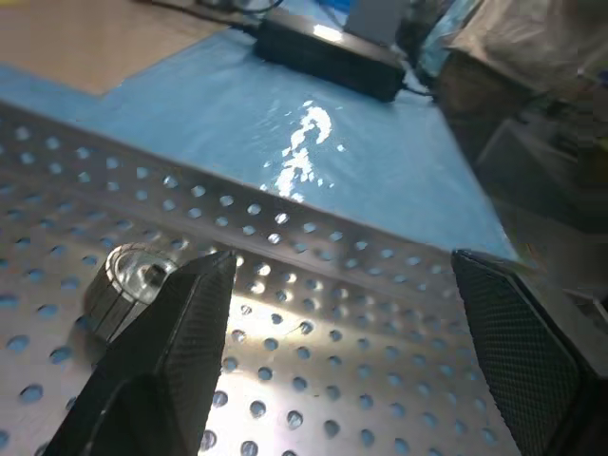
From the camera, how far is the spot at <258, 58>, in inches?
roughly 19.7 inches
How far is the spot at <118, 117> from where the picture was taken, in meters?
roughly 0.273 meters
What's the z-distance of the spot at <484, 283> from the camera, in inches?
roughly 3.4 inches
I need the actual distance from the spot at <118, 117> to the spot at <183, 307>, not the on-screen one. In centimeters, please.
roughly 25.2 centimeters
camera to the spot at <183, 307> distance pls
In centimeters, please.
roughly 7.1 centimeters
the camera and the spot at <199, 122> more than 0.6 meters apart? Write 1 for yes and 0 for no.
0
